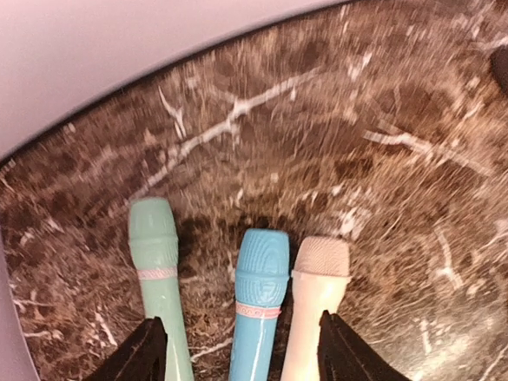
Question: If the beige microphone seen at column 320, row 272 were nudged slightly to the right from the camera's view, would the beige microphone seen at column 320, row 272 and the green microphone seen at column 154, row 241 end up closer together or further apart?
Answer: Further apart.

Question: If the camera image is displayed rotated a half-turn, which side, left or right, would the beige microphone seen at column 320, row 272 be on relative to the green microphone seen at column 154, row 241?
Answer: Left.

